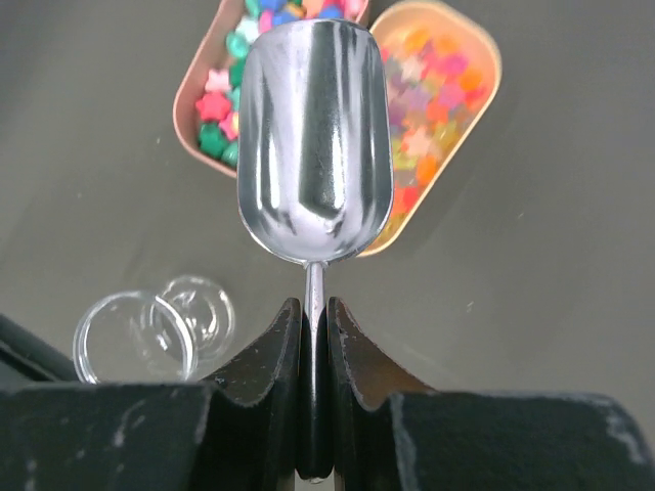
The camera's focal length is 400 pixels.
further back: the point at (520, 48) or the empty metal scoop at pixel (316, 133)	the point at (520, 48)
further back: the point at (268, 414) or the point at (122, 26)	the point at (122, 26)
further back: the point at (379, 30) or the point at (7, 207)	the point at (7, 207)
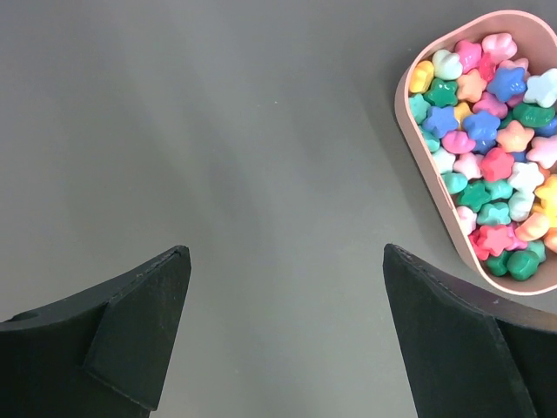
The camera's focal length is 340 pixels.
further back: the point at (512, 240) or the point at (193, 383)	the point at (193, 383)
